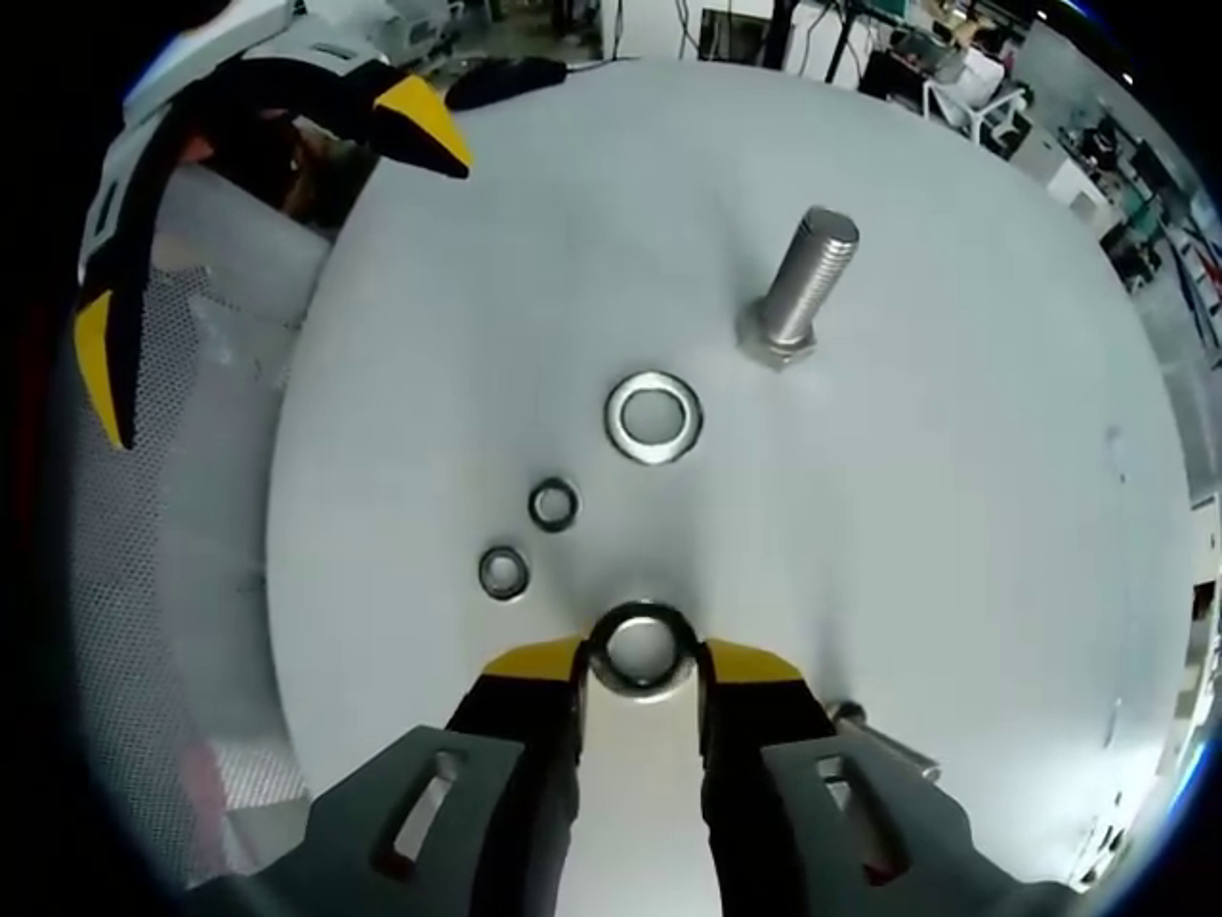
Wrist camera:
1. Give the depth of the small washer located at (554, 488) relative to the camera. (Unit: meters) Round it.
0.14 meters
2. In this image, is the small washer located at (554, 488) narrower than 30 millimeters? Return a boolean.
True
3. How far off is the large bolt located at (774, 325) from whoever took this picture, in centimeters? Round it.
13 centimeters
